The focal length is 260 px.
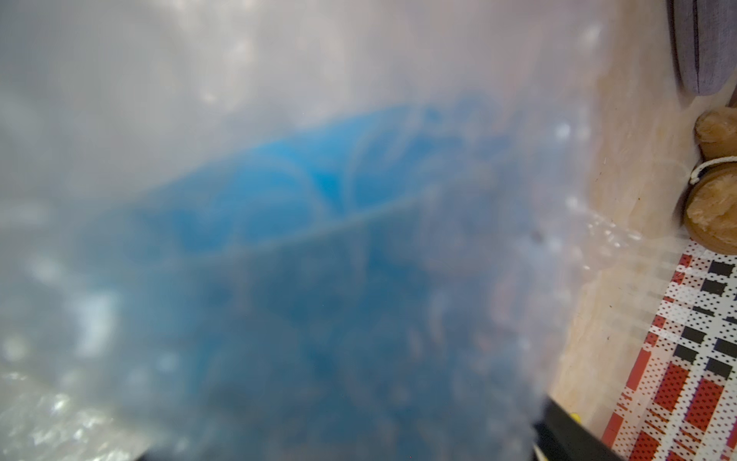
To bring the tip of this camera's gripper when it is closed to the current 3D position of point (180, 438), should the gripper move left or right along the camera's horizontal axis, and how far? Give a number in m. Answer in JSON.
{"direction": "left", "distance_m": 0.090}

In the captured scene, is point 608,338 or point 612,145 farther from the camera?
point 608,338

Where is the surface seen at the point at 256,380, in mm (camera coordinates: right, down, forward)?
(-38, 47, 85)

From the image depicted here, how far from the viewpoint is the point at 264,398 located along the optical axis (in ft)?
0.452

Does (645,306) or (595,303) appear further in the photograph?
(645,306)

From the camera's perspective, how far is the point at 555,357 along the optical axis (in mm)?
295

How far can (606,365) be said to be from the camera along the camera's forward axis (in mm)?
365

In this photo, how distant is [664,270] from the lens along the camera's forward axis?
0.392 meters

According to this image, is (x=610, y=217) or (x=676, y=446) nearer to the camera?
(x=610, y=217)

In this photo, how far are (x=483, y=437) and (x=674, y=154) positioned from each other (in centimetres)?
41.2

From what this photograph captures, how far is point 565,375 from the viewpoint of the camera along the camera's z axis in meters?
0.314

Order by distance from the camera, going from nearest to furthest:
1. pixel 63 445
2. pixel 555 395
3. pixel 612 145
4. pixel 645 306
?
pixel 63 445 → pixel 612 145 → pixel 555 395 → pixel 645 306

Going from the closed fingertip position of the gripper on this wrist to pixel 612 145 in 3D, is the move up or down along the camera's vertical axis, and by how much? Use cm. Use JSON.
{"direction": "up", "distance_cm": 12.9}

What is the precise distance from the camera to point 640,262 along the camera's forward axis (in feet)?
1.145

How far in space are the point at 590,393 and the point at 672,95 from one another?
366 millimetres

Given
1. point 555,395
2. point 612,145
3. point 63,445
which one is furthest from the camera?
point 555,395

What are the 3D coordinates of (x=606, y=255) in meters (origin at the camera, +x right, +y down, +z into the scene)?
(0.278, 0.031, 0.304)

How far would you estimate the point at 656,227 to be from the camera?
1.150 feet

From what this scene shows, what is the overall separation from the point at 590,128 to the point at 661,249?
0.897 feet

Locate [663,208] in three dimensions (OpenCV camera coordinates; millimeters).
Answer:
(397, -24, 348)

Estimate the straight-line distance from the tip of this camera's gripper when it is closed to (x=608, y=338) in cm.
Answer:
41.8

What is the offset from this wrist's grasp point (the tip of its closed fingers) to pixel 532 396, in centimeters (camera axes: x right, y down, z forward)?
(17.6, 12.2, 18.6)

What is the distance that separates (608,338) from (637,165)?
0.213 metres

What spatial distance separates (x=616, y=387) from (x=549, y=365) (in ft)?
0.731

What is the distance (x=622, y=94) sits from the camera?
0.839 feet

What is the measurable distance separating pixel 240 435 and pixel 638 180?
17.13 inches

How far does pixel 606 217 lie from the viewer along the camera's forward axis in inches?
11.29
